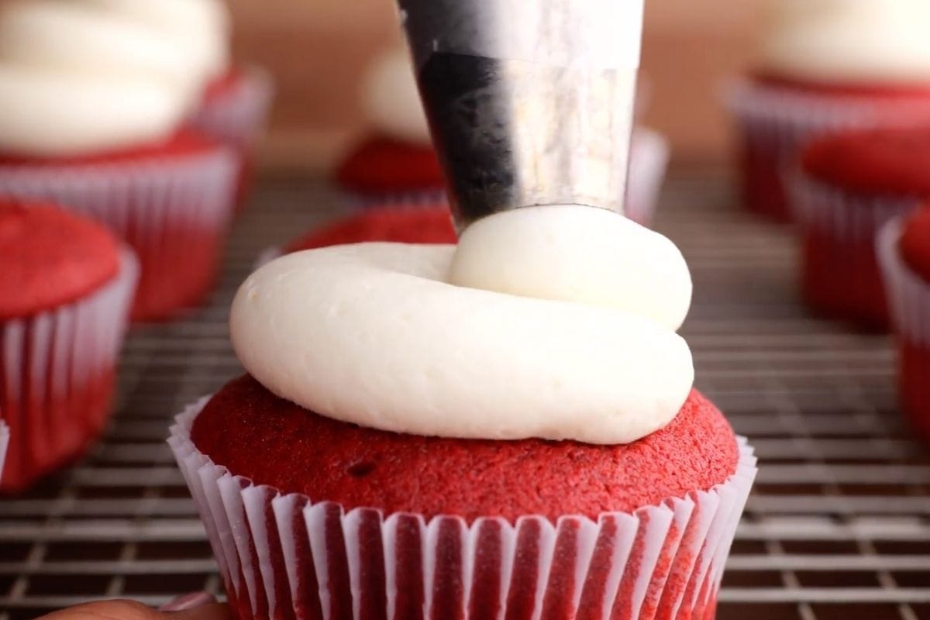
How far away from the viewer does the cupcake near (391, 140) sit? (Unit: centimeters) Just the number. 47.7
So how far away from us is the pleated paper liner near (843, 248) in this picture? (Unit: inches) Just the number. 17.3
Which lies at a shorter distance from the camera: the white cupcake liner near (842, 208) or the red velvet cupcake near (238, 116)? white cupcake liner
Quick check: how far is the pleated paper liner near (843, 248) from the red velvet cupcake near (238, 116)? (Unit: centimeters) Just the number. 17.4
